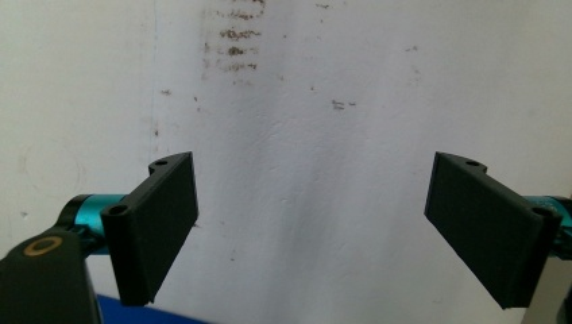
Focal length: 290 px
Q: checking depth order, the point at (x=166, y=134) or the point at (x=401, y=64) nearer the camera? Use a full sentence.
A: Measured from the camera, the closer of the point at (x=166, y=134) and the point at (x=401, y=64) is the point at (x=401, y=64).
Q: Depth to the point at (x=408, y=240), please. Use a full sentence.
A: By my estimate, the point at (x=408, y=240) is 214 mm from the camera.
Q: Can you tell how far the point at (x=231, y=165) is from the camera? Use a full sentence.
A: The point at (x=231, y=165) appears at a camera distance of 219 mm.
Q: Check whether the distance from the camera to the point at (x=274, y=76) exceeds 120 mm.
A: yes
